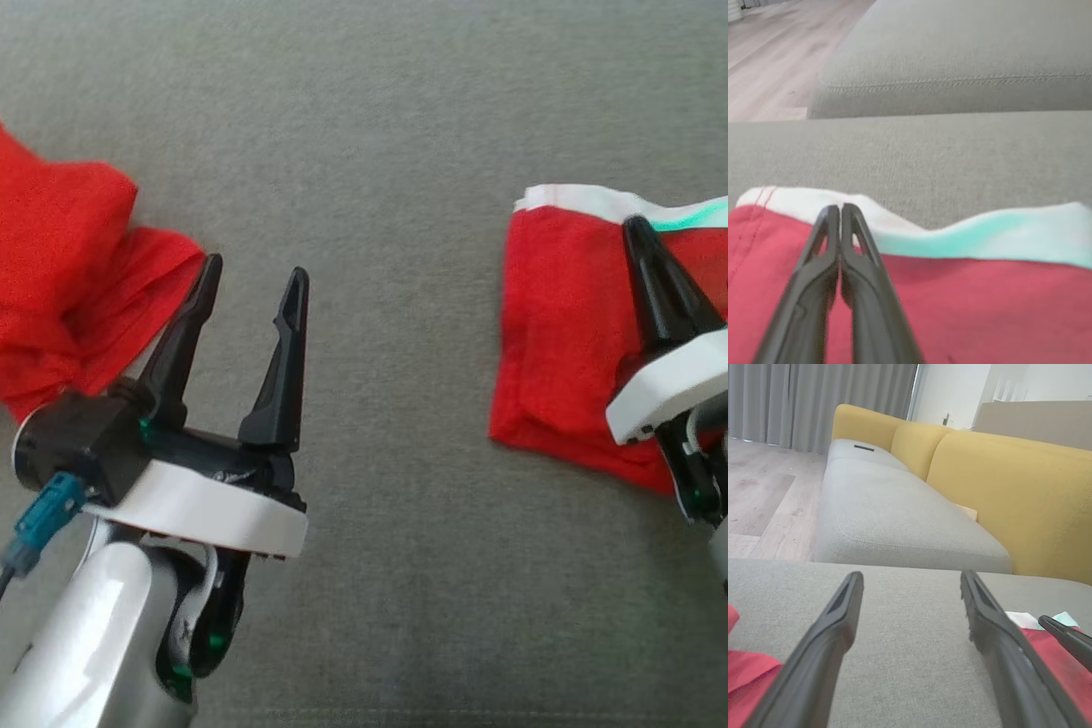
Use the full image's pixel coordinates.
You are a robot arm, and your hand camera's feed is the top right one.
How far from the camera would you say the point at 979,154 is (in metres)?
0.24

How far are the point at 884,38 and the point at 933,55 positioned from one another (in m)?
0.11

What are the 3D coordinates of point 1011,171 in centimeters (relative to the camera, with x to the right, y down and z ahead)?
(6.2, -0.7, 21.9)

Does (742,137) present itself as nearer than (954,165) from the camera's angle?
No

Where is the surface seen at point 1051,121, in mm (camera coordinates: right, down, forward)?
(108, -47, 280)

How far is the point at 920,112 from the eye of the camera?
18.80 inches

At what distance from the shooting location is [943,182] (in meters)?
0.21

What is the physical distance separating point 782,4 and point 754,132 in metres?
3.64

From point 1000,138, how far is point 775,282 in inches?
7.96

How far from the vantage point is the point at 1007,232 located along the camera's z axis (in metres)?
0.11

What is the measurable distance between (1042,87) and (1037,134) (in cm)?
22.3

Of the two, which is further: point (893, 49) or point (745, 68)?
point (745, 68)

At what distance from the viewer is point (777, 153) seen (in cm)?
25.1

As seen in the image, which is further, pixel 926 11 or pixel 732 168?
pixel 926 11

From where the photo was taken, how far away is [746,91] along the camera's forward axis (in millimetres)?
1374

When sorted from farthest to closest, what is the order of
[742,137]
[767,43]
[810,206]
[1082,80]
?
[767,43]
[1082,80]
[742,137]
[810,206]

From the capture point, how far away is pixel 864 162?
23.4cm

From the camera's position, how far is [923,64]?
480 mm

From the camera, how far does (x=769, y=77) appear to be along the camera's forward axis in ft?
4.88

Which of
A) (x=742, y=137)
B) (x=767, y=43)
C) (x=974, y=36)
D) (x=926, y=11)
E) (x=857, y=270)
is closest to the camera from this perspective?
(x=857, y=270)

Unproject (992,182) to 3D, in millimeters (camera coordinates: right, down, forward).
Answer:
(48, 0, 210)
